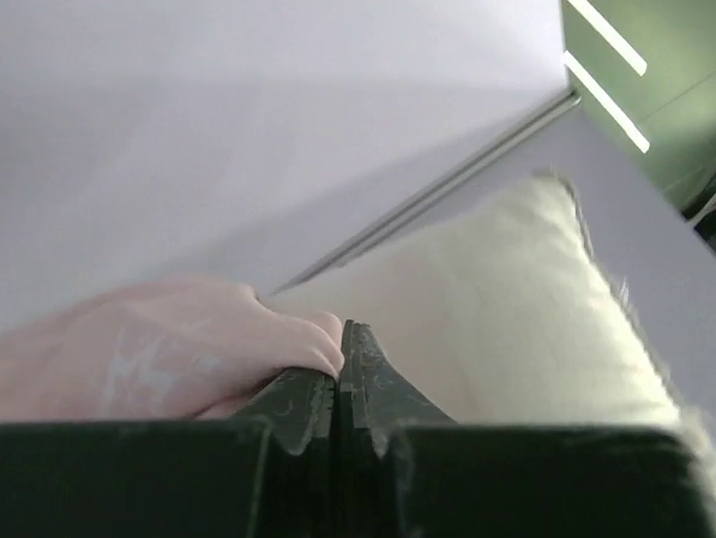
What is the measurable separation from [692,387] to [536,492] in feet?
2.749

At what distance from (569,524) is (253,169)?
0.673m

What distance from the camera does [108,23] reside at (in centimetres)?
41.6

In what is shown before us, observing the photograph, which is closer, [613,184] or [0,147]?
[0,147]

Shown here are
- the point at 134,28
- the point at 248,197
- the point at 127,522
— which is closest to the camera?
the point at 127,522

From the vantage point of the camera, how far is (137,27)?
0.431m

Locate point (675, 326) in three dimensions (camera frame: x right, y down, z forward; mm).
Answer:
(460, 83, 745)

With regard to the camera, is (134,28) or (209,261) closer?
(134,28)

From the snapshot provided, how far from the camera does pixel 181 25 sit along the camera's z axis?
0.451m

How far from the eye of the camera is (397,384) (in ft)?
0.308

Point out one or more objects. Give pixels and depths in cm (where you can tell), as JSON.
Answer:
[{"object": "wall", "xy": [83, 94], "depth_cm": 45.6}, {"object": "pillowcase", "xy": [155, 340]}]

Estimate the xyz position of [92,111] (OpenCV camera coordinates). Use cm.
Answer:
(-24.8, -14.7, 47.6)

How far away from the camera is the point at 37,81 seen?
425mm

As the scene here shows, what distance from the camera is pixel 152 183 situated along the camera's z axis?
1.958 feet

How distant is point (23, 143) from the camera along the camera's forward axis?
46.7 centimetres

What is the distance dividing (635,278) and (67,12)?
78.5cm

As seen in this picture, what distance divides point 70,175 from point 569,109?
77.7 cm

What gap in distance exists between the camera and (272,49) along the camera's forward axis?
52.3cm
